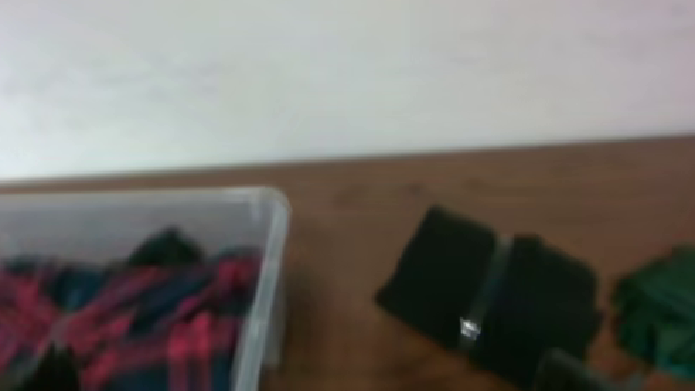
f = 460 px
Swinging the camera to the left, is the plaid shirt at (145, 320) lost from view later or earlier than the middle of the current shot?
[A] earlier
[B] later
B
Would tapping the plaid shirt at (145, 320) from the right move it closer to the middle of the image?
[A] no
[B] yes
A
